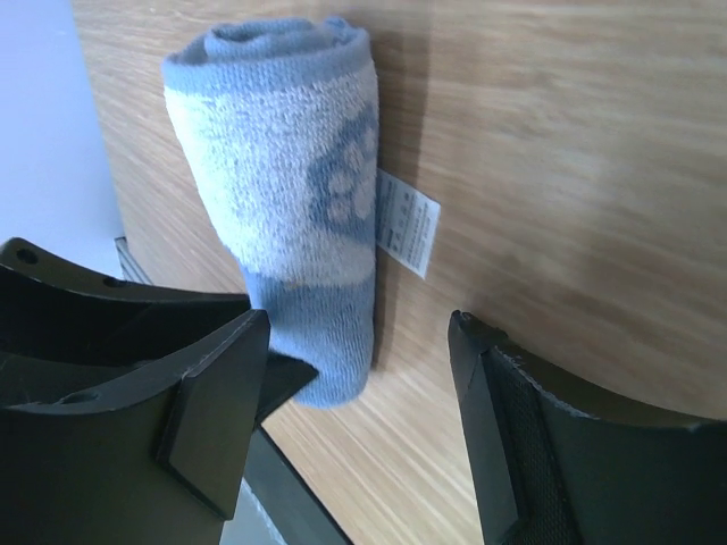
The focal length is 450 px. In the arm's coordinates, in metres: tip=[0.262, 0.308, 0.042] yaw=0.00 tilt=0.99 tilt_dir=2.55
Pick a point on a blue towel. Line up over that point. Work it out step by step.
Blue towel: pixel (274, 99)
Where the gripper would land: (420, 301)
Offset right in the image: about -0.007 m
Offset up in the image: about 0.071 m
Image right, in the arm's axes = (cos(yaw), sin(yaw)) = (cos(0.00), sin(0.00)) = (1.000, 0.000)
Image up, in the arm's axes = (-sin(yaw), cos(yaw)) = (0.000, 1.000)
Move = offset right * image right + offset up * image up = -0.007 * (1.000, 0.000) + 0.071 * (0.000, 1.000) = (-0.007, 0.071) m
Target = tip + move = (0.262, 0.308) + (-0.007, 0.071) = (0.255, 0.379) m
Distance to move = sqrt((-0.007)^2 + 0.071^2) = 0.071 m
Lined up before the move (within 0.02 m)? 0.071 >= 0.02, so no
